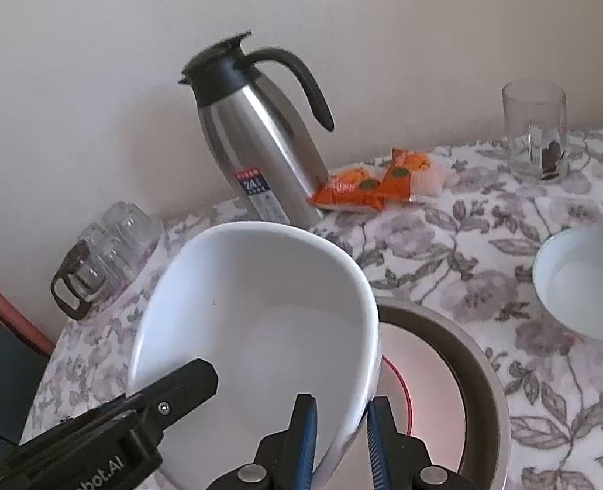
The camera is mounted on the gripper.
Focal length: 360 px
> Kindly provide the distance between the spot at x=333, y=104 and the spot at x=450, y=397. [centimetres] Use a full sentence.
The spot at x=450, y=397 lies at a distance from the spot at x=333, y=104 of about 47.3 centimeters.
> Depth of the spot at x=306, y=436 from the viewer? [centimetres] Use a full sentence.
The spot at x=306, y=436 appears at a camera distance of 8.6 centimeters.
> How much distance lies between the spot at x=306, y=436 and the spot at x=547, y=50, point to point? [centimetres] Use a full sentence.
Taking depth into account, the spot at x=306, y=436 and the spot at x=547, y=50 are 59.2 centimeters apart.
> Could you work out the distance between the spot at x=85, y=392 and the spot at x=311, y=299? [centimetres] Use a full sentence.
Measured in 3D, the distance from the spot at x=85, y=392 to the spot at x=311, y=299 is 51.8 centimeters.
> Which is nearer to the camera, would you say: the spot at x=450, y=397 or the spot at x=85, y=392? Use a full sentence.
Looking at the spot at x=450, y=397 and the spot at x=85, y=392, what sits nearer the lens is the spot at x=450, y=397.
> what depth is the spot at x=45, y=403 at
[centimetres] Use a full sentence.
From where the picture was taken, the spot at x=45, y=403 is about 51.9 centimeters away.
> In terms of depth, which comes first from the camera: the spot at x=333, y=104 or the spot at x=311, y=299? Use a full sentence.
In the depth comparison of the spot at x=333, y=104 and the spot at x=311, y=299, the closer one is the spot at x=311, y=299.
